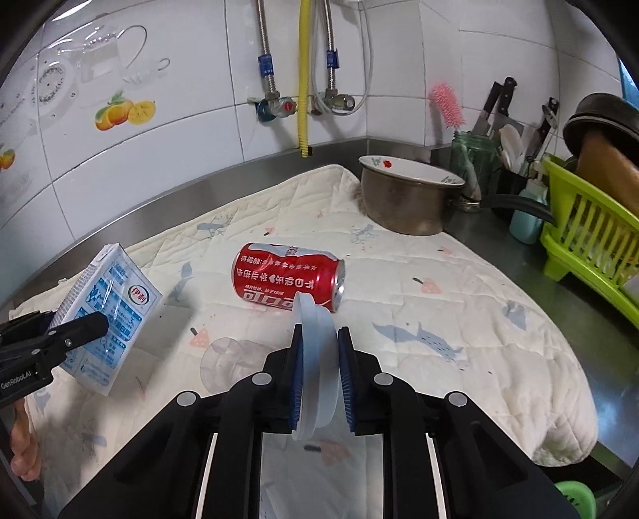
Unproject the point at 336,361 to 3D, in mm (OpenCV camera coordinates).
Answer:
(9, 45, 118)

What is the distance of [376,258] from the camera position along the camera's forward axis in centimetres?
32.8

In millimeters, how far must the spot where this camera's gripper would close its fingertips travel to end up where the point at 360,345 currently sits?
109

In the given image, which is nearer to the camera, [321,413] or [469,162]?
[321,413]

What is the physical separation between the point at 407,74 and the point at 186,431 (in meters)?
0.59

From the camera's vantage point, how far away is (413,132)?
0.44m

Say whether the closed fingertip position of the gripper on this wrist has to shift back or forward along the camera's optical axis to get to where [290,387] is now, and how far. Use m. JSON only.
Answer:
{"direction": "back", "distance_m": 0.053}

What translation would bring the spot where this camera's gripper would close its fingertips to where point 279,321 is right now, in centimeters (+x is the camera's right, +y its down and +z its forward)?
(-4.3, 1.7, 12.7)

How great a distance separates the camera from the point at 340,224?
41.1 cm

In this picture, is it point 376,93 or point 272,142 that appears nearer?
point 272,142

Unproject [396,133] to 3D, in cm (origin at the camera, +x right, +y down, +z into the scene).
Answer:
(17.8, -31.3, 47.6)

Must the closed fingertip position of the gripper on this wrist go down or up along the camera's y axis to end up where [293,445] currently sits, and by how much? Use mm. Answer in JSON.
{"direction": "down", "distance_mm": 98}

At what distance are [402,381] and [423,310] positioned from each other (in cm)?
19.3

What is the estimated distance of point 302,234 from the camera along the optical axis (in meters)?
0.39

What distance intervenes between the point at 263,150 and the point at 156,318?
1.090ft

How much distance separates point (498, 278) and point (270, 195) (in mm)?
394

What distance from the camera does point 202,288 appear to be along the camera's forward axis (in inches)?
11.99

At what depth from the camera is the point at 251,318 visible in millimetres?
261

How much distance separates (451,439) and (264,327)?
22.2 cm

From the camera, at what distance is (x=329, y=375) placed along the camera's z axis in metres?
0.12

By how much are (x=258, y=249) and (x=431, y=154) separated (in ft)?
1.32

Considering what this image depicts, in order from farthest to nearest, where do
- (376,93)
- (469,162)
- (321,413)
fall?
(376,93), (469,162), (321,413)

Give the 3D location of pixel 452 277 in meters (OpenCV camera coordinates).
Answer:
(0.174, 0.007, 0.286)

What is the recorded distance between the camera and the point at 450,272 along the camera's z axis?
0.29 metres

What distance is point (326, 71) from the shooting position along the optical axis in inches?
14.09

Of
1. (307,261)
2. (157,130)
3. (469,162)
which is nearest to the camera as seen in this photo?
(307,261)

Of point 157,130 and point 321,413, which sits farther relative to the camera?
point 157,130
